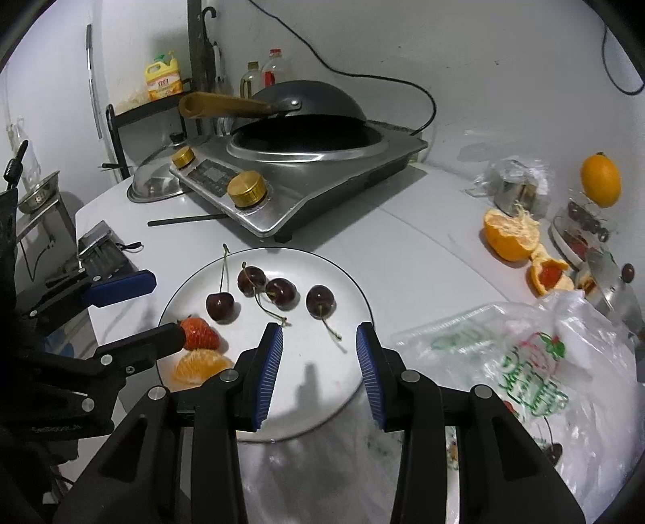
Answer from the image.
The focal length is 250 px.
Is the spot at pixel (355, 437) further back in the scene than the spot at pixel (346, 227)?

no

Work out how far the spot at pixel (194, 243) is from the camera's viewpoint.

31.5 cm

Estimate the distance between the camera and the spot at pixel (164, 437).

4.7 cm

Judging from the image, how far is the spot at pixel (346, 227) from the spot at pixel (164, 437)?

31.4 cm

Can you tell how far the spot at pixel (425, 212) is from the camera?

36.7 cm

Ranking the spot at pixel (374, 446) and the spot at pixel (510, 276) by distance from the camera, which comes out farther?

the spot at pixel (510, 276)

